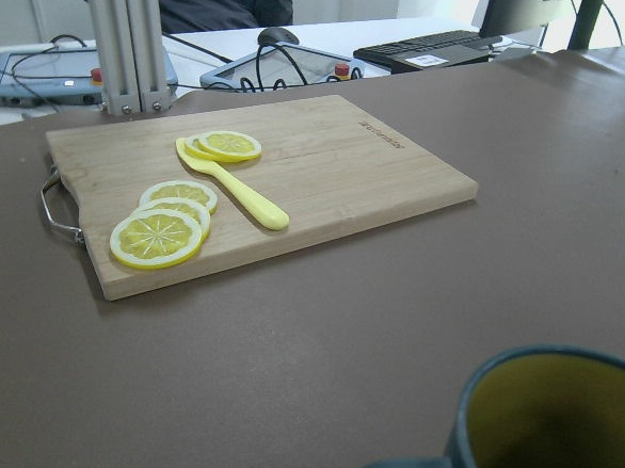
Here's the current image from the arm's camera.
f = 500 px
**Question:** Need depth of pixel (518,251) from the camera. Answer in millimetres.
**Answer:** about 401 mm

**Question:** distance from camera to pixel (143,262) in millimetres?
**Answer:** about 313 mm

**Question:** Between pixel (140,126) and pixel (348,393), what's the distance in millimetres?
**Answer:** about 349 mm

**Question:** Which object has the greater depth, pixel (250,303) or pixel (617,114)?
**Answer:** pixel (617,114)

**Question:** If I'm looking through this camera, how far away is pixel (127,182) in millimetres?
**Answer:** about 402 mm

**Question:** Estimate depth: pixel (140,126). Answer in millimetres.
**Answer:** about 492 mm

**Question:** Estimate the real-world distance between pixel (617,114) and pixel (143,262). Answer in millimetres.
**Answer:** about 686 mm

